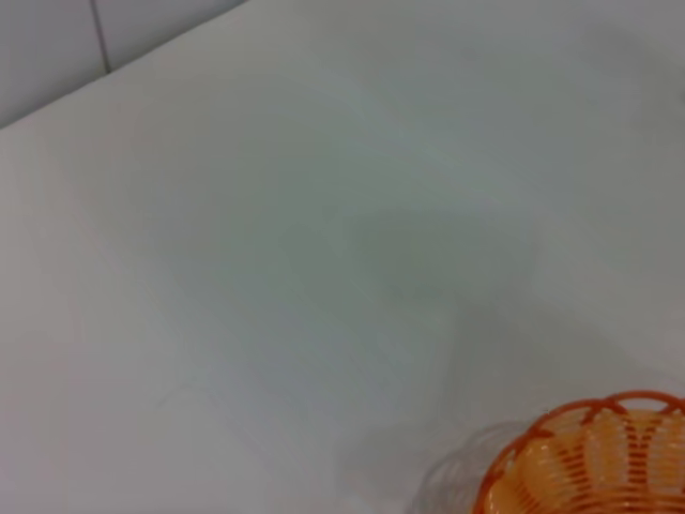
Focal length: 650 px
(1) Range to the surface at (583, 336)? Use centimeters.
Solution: The depth is 33.5 cm.
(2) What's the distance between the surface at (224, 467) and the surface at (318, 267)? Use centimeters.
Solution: About 11.2 cm apart.
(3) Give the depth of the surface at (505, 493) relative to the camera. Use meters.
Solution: It's roughly 0.249 m from the lens.
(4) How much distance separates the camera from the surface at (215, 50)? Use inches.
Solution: Estimated at 16.7 in.
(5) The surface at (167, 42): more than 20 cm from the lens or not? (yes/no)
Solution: Yes.
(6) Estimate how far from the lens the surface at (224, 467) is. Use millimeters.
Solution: About 276 mm from the camera.
